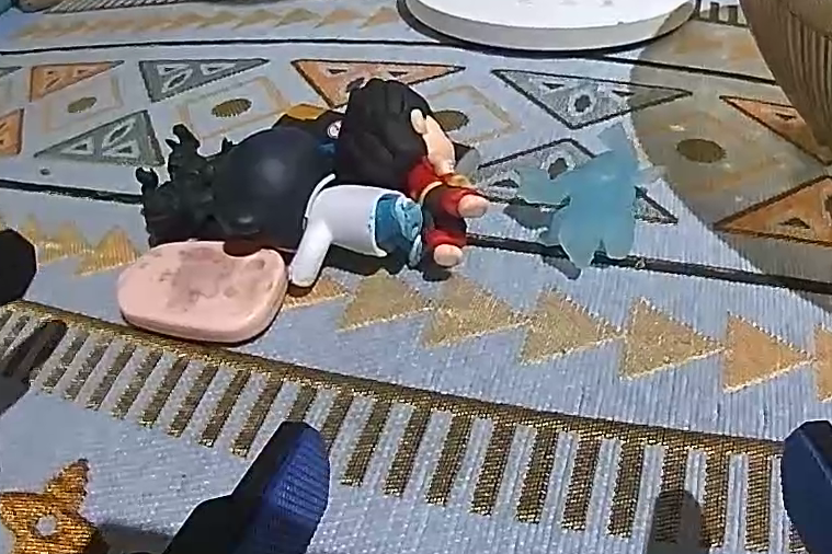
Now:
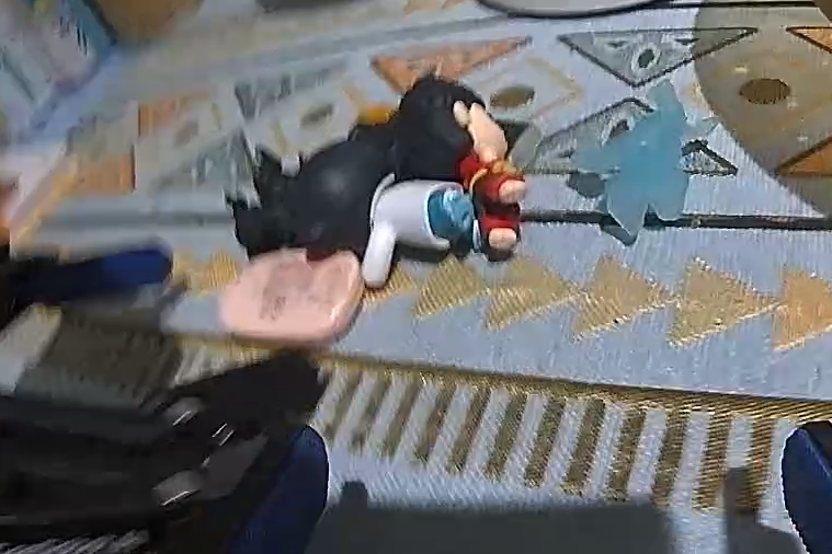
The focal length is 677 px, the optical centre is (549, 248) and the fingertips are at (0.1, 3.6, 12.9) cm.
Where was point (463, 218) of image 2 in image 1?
[411, 228]
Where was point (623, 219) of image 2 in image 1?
[572, 252]
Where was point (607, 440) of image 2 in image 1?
[561, 469]
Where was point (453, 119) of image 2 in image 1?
[409, 125]
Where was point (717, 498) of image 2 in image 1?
[677, 531]
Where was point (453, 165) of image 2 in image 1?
[400, 174]
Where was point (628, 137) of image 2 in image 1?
[574, 174]
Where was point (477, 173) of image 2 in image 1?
[430, 184]
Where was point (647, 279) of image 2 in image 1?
[592, 314]
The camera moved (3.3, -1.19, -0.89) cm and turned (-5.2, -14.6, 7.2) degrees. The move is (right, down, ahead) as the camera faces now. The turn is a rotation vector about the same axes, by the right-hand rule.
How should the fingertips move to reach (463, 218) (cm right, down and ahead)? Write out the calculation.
In image 1: (411, 228)
Lens distortion: small
With the camera's turn undone = (411, 228) rotated by (5.2, 14.6, -7.2) degrees = (580, 173)
Parallax in x = 580 - 463 = 117 px
Pixels from centre = 580 - 549 = 31 px
Depth = (focal length * move right - pixels from centre * move ahead) / parallax = (677 * 3.3 - 31 * (-0.89)) / 117 = (2234.1 - (-27.59)) / 117 = 2261.69 / 117 = 19.3 cm
Right of the camera = (x - centre x) * depth / focal length = (463 - 549) * 19.3 / 677 = -2.5 cm
Down from the camera = (y - centre y) * depth / focal length = (218 - 248) * 19.3 / 677 = -0.9 cm
From the fingertips = (right, down, depth) - fingertips = (-2.5, -0.9, 19.3) - (0.1, 3.6, 12.9) = (-2.6, -4.5, 6.4) cm
Between the fingers? no
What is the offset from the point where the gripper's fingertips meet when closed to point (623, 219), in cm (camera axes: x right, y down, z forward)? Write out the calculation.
In image 1: (572, 252)
Lens distortion: small
With the camera's turn undone = (572, 252) rotated by (5.2, 14.6, -7.2) degrees = (747, 175)
Parallax in x = 747 - 623 = 124 px
Pixels from centre = 747 - 549 = 198 px
Depth = (focal length * move right - pixels from centre * move ahead) / parallax = (677 * 3.3 - 198 * (-0.89)) / 124 = (2234.1 - (-176.22)) / 124 = 2410.32 / 124 = 19.4 cm
Right of the camera = (x - centre x) * depth / focal length = (623 - 549) * 19.4 / 677 = 2.1 cm
Down from the camera = (y - centre y) * depth / focal length = (219 - 248) * 19.4 / 677 = -0.8 cm
From the fingertips = (right, down, depth) - fingertips = (2.1, -0.8, 19.4) - (0.1, 3.6, 12.9) = (2.0, -4.4, 6.5) cm
Between the fingers? no
